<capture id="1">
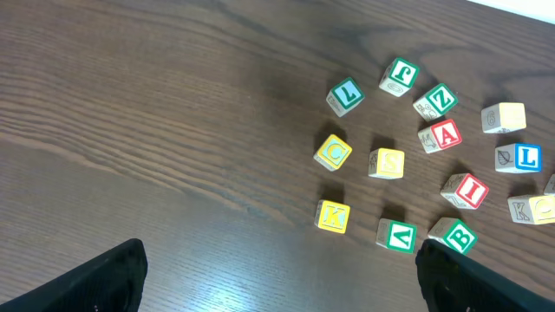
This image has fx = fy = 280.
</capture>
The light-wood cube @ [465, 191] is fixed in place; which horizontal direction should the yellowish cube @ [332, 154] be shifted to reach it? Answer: right
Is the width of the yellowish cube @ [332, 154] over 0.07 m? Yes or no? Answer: no
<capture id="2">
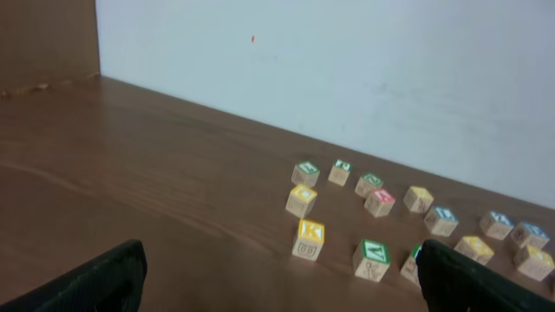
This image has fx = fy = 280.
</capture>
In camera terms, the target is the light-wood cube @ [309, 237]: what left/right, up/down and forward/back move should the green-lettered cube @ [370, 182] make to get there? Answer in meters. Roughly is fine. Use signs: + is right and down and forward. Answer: -0.11, 0.05, -0.14
